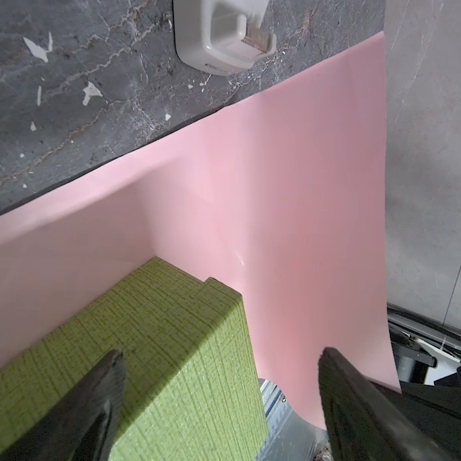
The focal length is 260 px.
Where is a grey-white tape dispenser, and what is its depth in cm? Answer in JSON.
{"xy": [226, 35], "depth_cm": 14.0}
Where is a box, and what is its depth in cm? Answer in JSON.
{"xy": [134, 379], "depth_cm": 10.4}
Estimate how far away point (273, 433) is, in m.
0.40
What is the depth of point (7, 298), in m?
0.12
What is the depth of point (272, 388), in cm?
37.4
